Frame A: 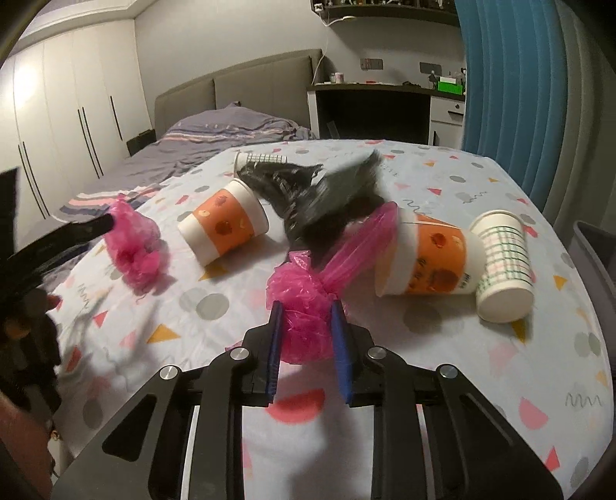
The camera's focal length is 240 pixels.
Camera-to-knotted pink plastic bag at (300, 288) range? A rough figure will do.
0.12 metres.

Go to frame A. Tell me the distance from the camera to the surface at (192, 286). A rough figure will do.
0.22 metres.

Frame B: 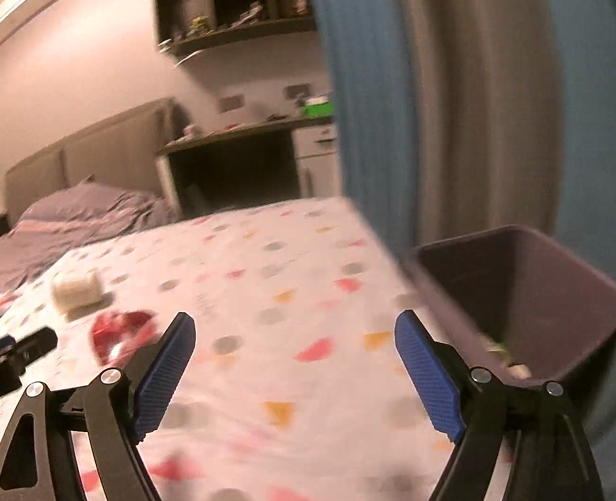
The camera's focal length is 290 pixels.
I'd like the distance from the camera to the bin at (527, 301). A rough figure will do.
0.36 metres.

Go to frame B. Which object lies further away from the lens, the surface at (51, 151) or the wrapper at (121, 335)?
The surface at (51, 151).

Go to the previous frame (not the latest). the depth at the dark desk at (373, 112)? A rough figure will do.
1.34 metres.

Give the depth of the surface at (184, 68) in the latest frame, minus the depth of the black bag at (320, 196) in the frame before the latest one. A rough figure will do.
1.40 metres.

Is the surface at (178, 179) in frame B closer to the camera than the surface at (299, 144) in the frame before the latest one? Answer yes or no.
No.

